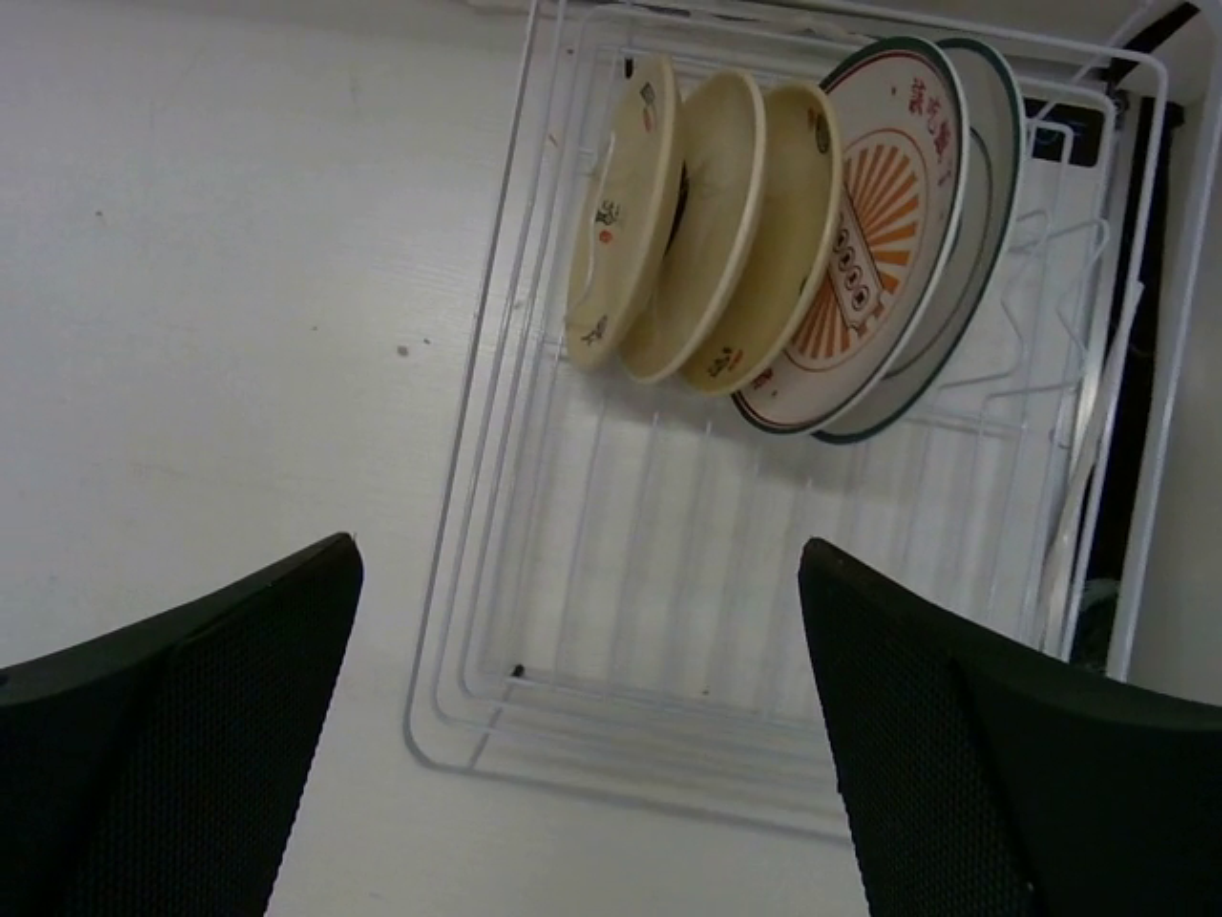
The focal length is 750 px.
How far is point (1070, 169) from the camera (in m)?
0.437
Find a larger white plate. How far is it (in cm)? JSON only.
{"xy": [995, 100], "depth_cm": 27.8}
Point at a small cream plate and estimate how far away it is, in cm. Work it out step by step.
Location: (722, 113)
Edges: (667, 374), (744, 72)
Span in the image = sqrt((744 - 667)**2 + (374 - 72)**2) = 312 px
Physical span ~ 13.5 cm
Distance from the camera = focal length * physical span / span in the image = 750 * 13.5 / 312 = 32.5 cm
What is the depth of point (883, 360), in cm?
28.8
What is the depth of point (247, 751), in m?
0.102
